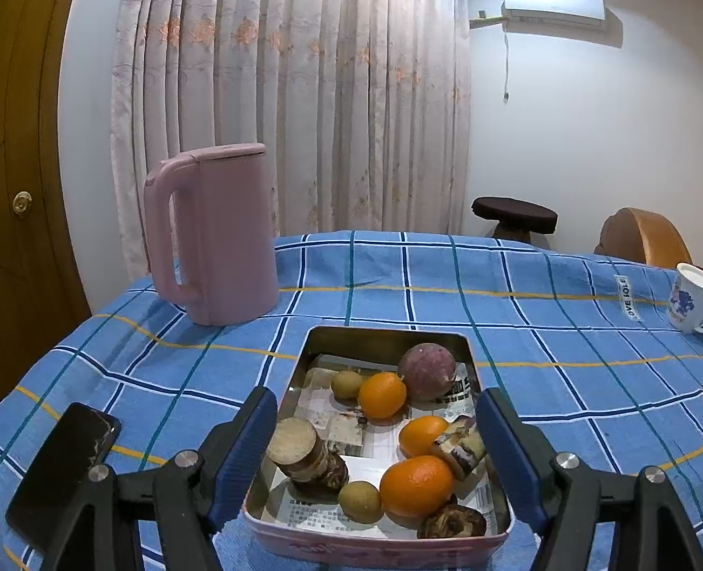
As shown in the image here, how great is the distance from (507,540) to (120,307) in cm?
48.9

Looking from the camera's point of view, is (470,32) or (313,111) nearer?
(313,111)

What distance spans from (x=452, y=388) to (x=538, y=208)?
2278mm

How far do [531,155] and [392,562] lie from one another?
277.4 cm

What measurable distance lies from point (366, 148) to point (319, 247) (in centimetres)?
109.7

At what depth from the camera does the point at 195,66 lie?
75.8 centimetres

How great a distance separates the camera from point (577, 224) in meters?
2.151

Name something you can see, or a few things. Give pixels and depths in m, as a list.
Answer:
- blue checked tablecloth [560,311]: 0.416 m
- round purplish fruit [428,371]: 0.259 m

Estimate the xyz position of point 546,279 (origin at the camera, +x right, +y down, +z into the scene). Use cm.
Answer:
(30.2, -1.2, 45.5)

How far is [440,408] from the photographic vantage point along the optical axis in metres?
0.268

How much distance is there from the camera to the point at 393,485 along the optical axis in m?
0.169

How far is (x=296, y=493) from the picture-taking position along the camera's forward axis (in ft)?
0.640

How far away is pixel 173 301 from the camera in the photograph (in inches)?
13.43

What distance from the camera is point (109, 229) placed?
0.741 m

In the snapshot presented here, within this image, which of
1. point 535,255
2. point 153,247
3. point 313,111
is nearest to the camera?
point 153,247

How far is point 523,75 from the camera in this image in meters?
1.980

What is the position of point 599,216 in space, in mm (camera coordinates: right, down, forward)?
(1900, -569, 2007)

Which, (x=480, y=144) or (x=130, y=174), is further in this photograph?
(x=480, y=144)
